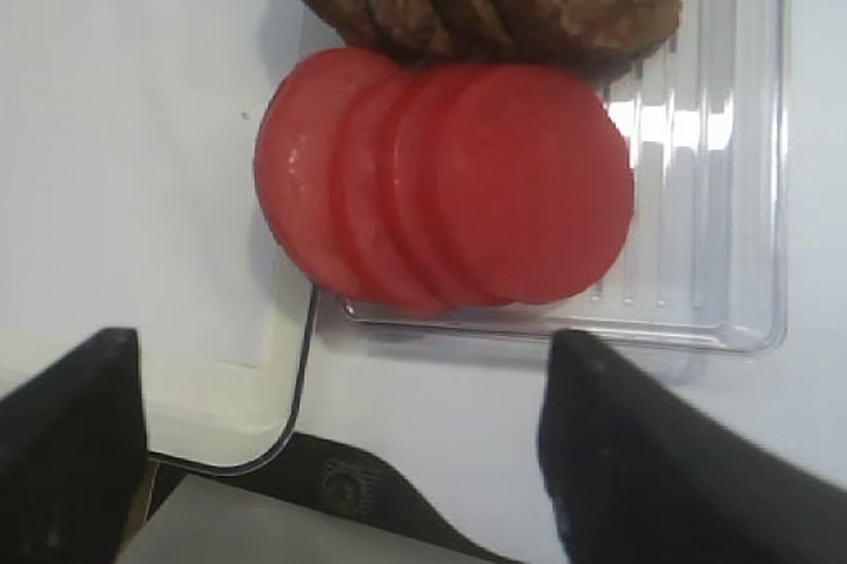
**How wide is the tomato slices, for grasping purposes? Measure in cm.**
8.2 cm.

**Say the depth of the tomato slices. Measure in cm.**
24.9 cm.

